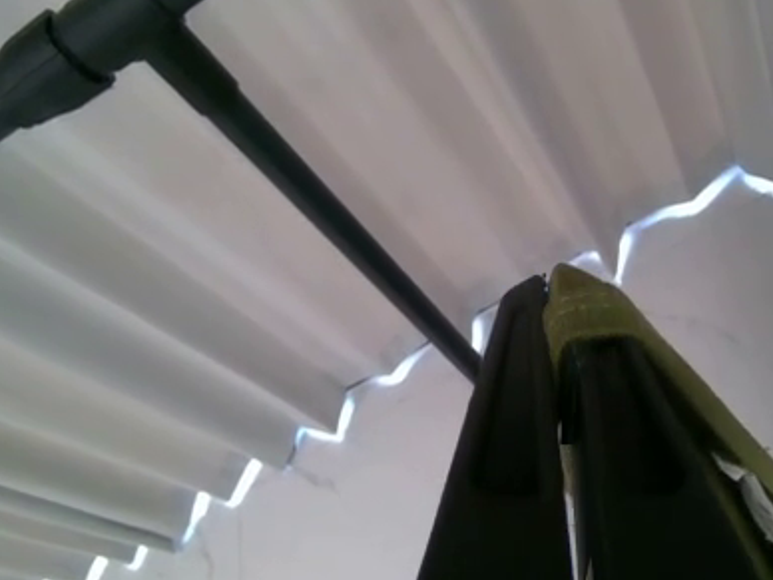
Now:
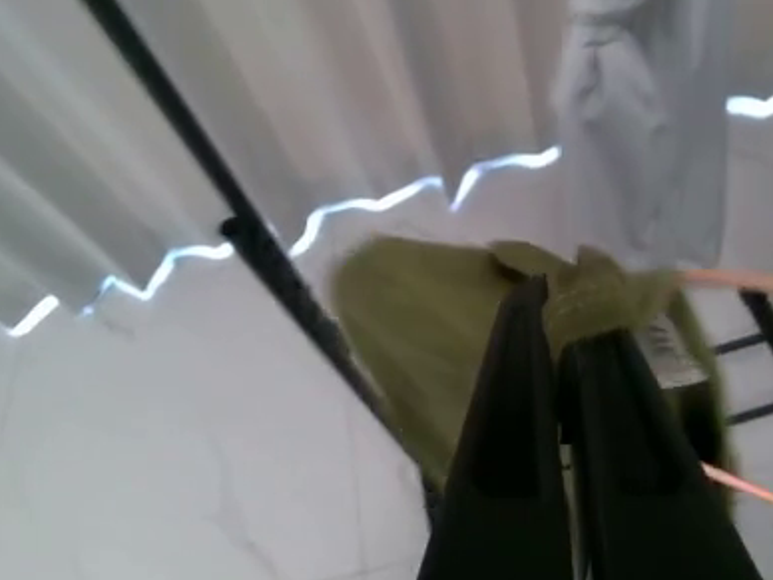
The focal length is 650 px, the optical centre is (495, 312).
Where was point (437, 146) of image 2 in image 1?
[587, 219]
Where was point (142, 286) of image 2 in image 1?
[332, 428]
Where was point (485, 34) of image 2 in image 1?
[613, 96]
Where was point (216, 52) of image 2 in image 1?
[360, 196]
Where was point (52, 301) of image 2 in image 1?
[256, 465]
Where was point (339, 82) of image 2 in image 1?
[479, 187]
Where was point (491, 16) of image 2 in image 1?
[616, 76]
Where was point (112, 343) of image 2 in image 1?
[320, 496]
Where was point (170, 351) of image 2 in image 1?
[376, 493]
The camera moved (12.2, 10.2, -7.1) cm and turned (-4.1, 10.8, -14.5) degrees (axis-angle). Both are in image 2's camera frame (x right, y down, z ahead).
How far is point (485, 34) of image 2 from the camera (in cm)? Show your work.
Same point in image 1: (613, 96)
Lens distortion: small
With the camera's turn undone = (613, 96) rotated by (4.1, -10.8, 14.5) degrees = (548, 71)
Shift in x = 548 - 485 = 63 px
Pixels from centre = 548 - 495 = 53 px
Depth = (focal length · move right - pixels from centre · move ahead) / shift = (650 · 12.2 - 53 · (-7.1)) / 63 = (7930 - (-376.3)) / 63 = 8306.3 / 63 = 131.8 cm
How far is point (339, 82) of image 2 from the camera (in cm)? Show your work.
Same point in image 1: (479, 187)
Lens distortion: small
With the camera's turn undone = (479, 187) rotated by (4.1, -10.8, 14.5) degrees = (394, 120)
Shift in x = 394 - 339 = 55 px
Pixels from centre = 394 - 495 = -101 px
Depth = (focal length · move right - pixels from centre · move ahead) / shift = (650 · 12.2 - (-101) · (-7.1)) / 55 = (7930 - 717.1) / 55 = 7212.9 / 55 = 131.1 cm
